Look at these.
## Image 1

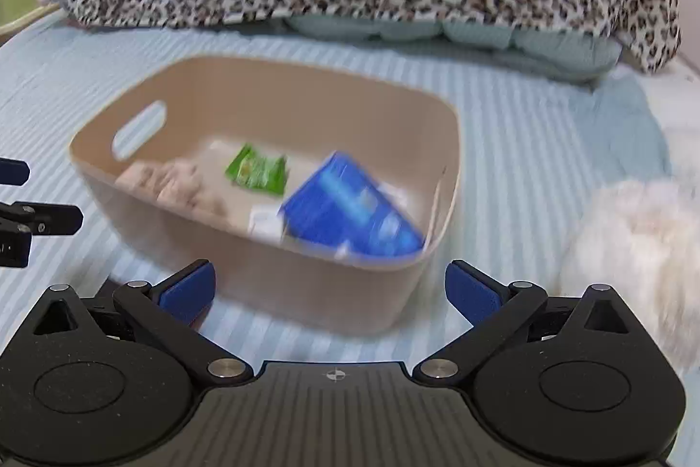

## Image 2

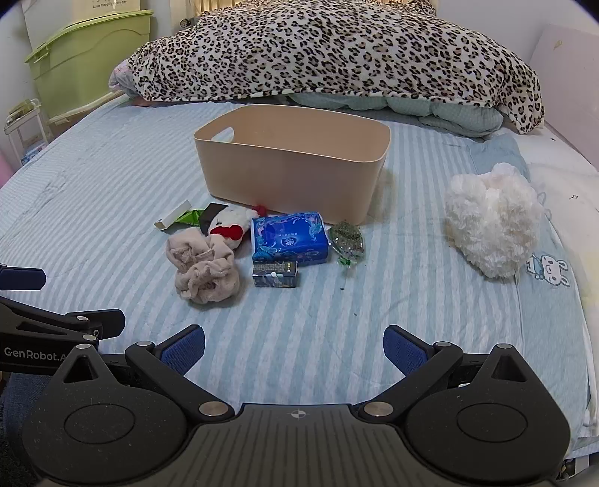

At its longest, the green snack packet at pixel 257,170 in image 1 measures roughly 6.4cm.
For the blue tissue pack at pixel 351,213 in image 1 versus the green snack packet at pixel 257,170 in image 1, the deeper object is the green snack packet.
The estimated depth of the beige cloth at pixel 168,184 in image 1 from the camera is 29.5cm.
